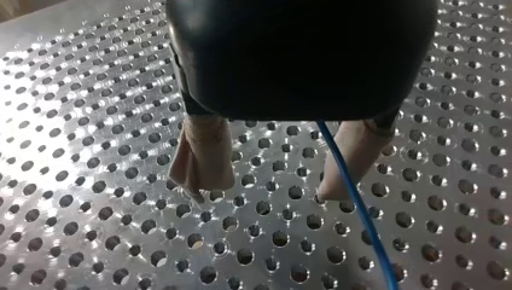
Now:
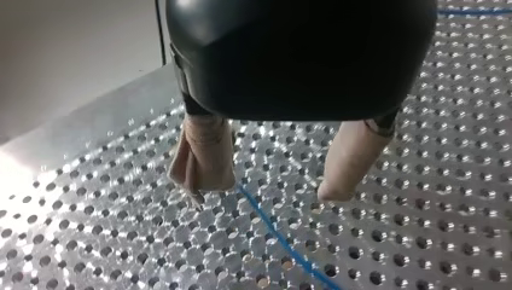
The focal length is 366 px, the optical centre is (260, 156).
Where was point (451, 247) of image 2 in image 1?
[423, 120]
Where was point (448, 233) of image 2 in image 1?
[423, 109]
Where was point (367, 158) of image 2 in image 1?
on the gripper
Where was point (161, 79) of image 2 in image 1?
out of view
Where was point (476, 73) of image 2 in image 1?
out of view
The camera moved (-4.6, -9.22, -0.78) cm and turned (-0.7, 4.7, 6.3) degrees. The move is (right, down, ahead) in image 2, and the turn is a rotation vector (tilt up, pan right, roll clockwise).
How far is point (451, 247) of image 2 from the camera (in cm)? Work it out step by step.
Same point in image 1: (423, 120)
Lens distortion: small
Corrected for the turn = (423, 120) rotated by (0.7, -4.7, -6.3) degrees = (384, 101)
Disparity in y = 101 - 247 = -146 px
Pixels from centre = 101 - 156 = -55 px
Depth = (focal length * move down - pixels from centre * move ahead) / disparity = (366 * (-9.22) - (-55) * (-0.78)) / (-146) = (-3374.52 - 42.9) / (-146) = -3417.42 / (-146) = 23.4 cm
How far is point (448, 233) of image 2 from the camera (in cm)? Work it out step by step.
Same point in image 1: (423, 109)
Lens distortion: small
Corrected for the turn = (423, 109) rotated by (0.7, -4.7, -6.3) degrees = (382, 91)
Disparity in y = 91 - 233 = -142 px
Pixels from centre = 91 - 156 = -65 px
Depth = (focal length * move down - pixels from centre * move ahead) / disparity = (366 * (-9.22) - (-65) * (-0.78)) / (-142) = (-3374.52 - 50.7) / (-142) = -3425.22 / (-142) = 24.1 cm
